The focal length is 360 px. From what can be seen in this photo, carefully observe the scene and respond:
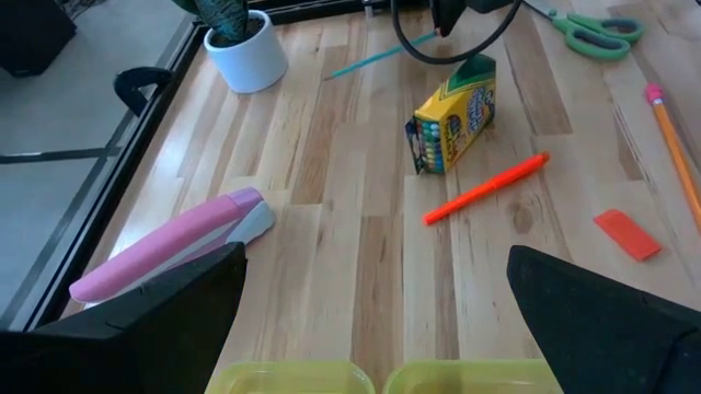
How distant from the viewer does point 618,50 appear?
16.46 inches

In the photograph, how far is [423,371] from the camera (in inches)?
11.00

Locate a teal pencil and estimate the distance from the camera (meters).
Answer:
(369, 60), 0.520 meters

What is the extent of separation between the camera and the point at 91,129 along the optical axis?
2331 millimetres

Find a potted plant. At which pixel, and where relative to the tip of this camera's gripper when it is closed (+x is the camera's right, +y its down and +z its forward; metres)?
[242,44], offset (-0.161, -0.232, 0.372)

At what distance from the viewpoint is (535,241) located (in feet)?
1.058

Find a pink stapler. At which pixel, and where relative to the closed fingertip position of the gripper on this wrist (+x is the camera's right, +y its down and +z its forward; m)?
(164, 246), offset (-0.178, 0.023, 0.206)

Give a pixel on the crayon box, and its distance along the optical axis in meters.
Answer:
[451,115], 0.337 meters

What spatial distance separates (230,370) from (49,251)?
2041mm

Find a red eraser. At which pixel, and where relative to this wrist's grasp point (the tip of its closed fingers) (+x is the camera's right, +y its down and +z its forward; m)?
(628, 232), offset (0.231, 0.009, 0.198)

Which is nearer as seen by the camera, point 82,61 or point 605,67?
point 605,67

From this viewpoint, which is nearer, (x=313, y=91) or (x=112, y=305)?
(x=112, y=305)

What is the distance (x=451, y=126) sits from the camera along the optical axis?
0.345m

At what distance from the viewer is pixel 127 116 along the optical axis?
7.631ft

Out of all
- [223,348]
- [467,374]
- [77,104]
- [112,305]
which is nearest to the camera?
[112,305]

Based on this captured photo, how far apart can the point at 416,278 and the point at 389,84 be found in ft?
0.920

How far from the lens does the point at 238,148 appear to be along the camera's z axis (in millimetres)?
476

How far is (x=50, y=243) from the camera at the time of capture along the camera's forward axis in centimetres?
180.2

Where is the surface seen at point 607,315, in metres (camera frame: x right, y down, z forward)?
(0.052, 0.024, 0.072)

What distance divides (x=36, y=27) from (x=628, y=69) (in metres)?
4.036

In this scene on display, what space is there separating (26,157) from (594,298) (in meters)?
3.131

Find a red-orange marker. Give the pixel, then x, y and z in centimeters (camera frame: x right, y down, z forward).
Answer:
(485,188), at (13.2, -1.1, 35.3)

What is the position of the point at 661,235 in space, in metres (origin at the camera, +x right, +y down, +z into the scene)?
(0.266, 0.031, 0.303)
